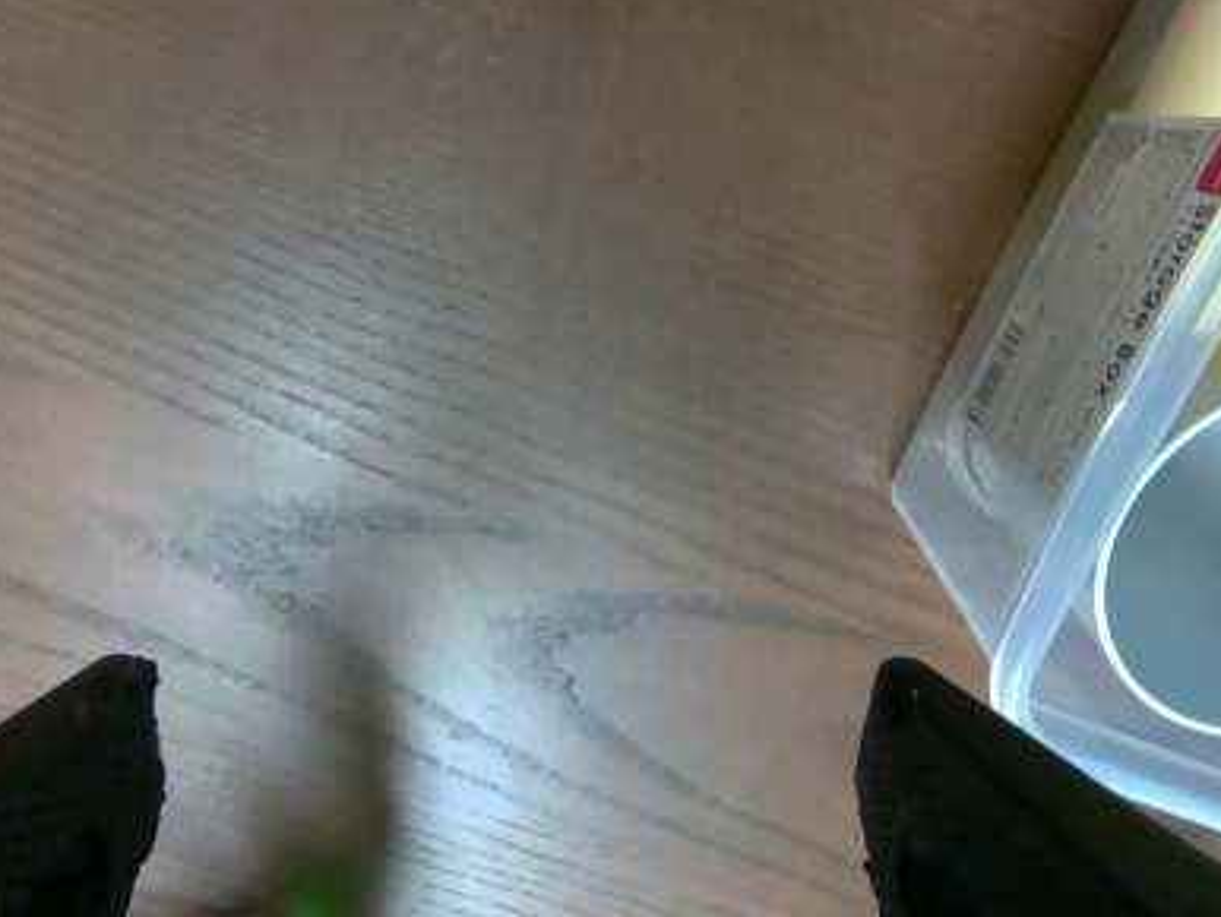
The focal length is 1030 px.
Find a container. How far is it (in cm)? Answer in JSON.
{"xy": [997, 485], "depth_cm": 22.4}
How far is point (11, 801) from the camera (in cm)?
7.2
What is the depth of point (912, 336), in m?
0.28
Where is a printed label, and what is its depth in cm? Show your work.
Pixel: (1165, 162)
Opposite edges: (999, 464), (1188, 120)
Apparent size = √((1188 - 999)² + (464 - 120)²) = 393 px
Actual size ≈ 8.0 cm
Depth = focal length × actual size / apparent size = 1030 × 8.0 / 393 = 21.0 cm
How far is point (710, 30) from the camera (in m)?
0.26
